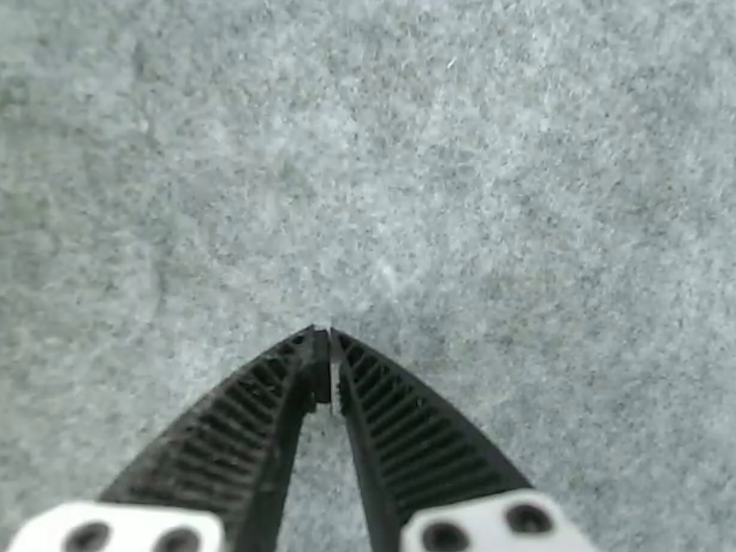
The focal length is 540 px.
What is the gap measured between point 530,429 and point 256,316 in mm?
79

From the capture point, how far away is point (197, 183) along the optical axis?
126mm

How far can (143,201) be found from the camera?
12.4 centimetres

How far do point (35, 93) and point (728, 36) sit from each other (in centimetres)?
17.4

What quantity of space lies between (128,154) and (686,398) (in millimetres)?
160

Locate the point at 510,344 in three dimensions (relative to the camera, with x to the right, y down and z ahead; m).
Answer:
(0.037, 0.018, 0.144)

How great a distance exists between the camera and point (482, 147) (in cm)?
13.9

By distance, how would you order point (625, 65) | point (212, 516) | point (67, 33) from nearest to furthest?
point (212, 516) → point (67, 33) → point (625, 65)

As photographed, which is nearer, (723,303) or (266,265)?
(266,265)

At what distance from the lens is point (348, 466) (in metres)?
0.14

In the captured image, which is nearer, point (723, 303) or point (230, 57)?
point (230, 57)

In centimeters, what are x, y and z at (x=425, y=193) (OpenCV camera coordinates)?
(1.4, -2.1, 13.7)

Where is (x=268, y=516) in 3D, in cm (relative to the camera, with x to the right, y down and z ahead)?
(-1.6, 4.0, 9.1)

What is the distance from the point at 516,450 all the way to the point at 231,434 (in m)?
0.08

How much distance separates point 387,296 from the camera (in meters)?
0.14

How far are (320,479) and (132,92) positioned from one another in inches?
3.99

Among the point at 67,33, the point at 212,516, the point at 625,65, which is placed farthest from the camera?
the point at 625,65

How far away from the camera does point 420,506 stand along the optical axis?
0.08m

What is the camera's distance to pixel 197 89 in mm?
124

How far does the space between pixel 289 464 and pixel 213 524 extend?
31mm

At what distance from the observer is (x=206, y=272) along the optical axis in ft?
0.42

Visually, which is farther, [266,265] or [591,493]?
[591,493]

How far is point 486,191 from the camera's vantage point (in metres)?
0.14
